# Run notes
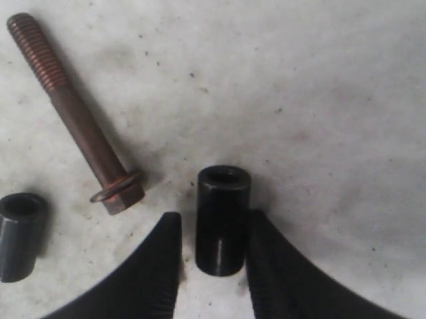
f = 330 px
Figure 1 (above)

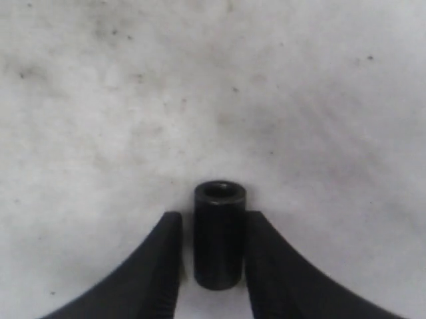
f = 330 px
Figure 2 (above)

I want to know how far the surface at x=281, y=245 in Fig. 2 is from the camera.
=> 3.6 in.
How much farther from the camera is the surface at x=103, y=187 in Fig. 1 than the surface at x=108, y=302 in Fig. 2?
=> 1.8 in.
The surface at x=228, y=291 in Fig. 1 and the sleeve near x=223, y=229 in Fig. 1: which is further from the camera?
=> The surface at x=228, y=291 in Fig. 1.
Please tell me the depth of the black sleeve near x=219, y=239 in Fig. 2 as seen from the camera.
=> 4.3 in.
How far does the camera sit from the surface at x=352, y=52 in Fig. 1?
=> 3.6 in.
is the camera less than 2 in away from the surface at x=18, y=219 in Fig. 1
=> No.
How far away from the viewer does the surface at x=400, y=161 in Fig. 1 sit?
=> 3.9 in.
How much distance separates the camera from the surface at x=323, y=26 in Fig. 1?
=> 3.6 in.
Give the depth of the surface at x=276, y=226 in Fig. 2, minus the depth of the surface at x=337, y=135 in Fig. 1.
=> 1.0 in.
